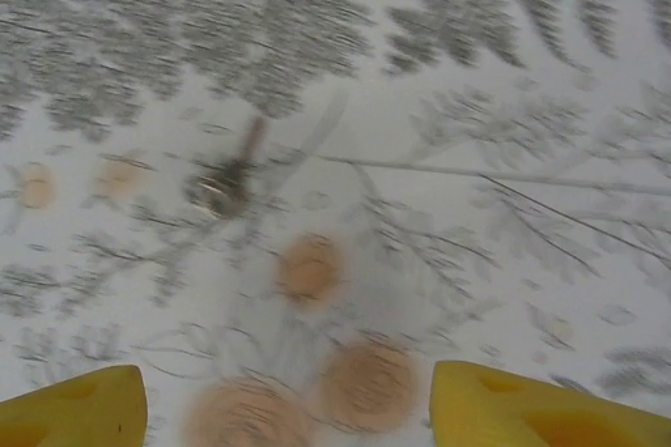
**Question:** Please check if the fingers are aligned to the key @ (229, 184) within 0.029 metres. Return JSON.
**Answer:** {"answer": true}

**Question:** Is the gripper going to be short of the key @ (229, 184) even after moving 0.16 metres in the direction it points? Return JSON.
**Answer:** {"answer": false}

